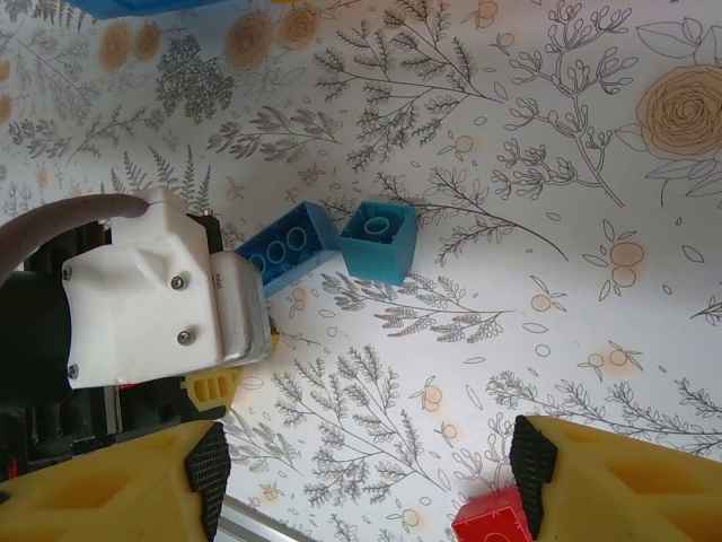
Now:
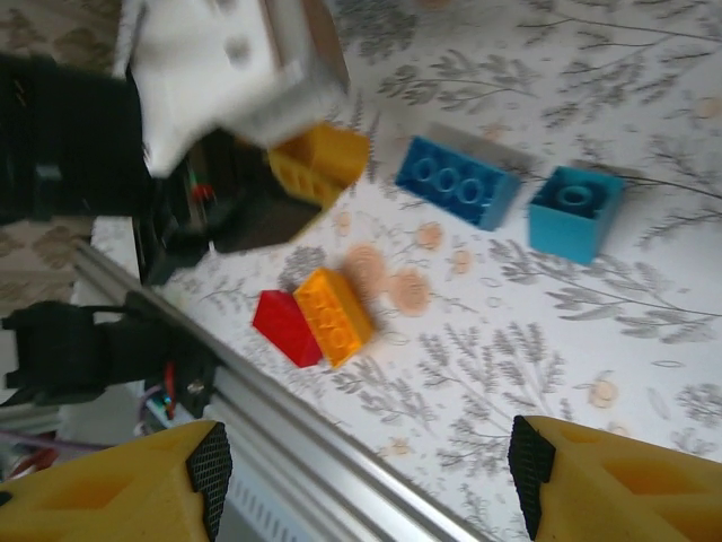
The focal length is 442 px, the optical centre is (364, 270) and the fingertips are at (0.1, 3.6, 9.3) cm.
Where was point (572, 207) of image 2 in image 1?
[375, 235]
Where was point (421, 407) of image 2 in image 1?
[284, 446]
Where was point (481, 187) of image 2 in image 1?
[305, 232]
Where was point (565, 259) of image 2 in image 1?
[383, 282]
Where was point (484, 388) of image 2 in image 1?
[336, 415]
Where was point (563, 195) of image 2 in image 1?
[368, 227]
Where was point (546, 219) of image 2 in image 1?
[357, 249]
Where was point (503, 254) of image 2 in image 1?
[334, 286]
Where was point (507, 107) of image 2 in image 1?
[318, 154]
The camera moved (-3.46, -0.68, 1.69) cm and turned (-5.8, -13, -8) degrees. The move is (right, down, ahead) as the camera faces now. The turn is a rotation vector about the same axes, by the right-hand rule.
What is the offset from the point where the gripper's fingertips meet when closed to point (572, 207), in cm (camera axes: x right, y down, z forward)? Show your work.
Same point in image 1: (375, 235)
Lens distortion: small
Without the rotation = (375, 235) rotated by (5.8, 13, 8) degrees = (487, 197)
Shift in x = 487 - 572 = -85 px
Pixels from centre = 487 - 364 = 123 px
Depth = (focal length × move right - pixels from centre × move ahead) / shift = (442 × (-3.46) - 123 × 1.69) / (-85) = (-1529.32 - 207.87) / (-85) = -1737.19 / (-85) = 20.4 cm
Right of the camera = (x - centre x) × depth / focal length = (572 - 364) × 20.4 / 442 = 9.6 cm
Down from the camera = (y - centre y) × depth / focal length = (207 - 270) × 20.4 / 442 = -2.9 cm
From the fingertips = (right, down, depth) - fingertips = (9.6, -2.9, 20.4) - (0.1, 3.6, 9.3) = (9.5, -6.5, 11.1) cm
Between the fingers? no
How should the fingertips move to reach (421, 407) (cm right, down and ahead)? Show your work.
Same point in image 1: (284, 446)
Lens distortion: small
Without the rotation = (284, 446) rotated by (5.8, 13, 8) degrees = (366, 388)
Shift in x = 366 - 421 = -55 px
Pixels from centre = 366 - 364 = 2 px
Depth = (focal length × move right - pixels from centre × move ahead) / shift = (442 × (-3.46) - 2 × 1.69) / (-55) = (-1529.32 - 3.38) / (-55) = -1532.7 / (-55) = 27.9 cm
Right of the camera = (x - centre x) × depth / focal length = (421 - 364) × 27.9 / 442 = 3.6 cm
Down from the camera = (y - centre y) × depth / focal length = (407 - 270) × 27.9 / 442 = 8.6 cm
From the fingertips = (right, down, depth) - fingertips = (3.6, 8.6, 27.9) - (0.1, 3.6, 9.3) = (3.5, 5.0, 18.6) cm
Between the fingers? no
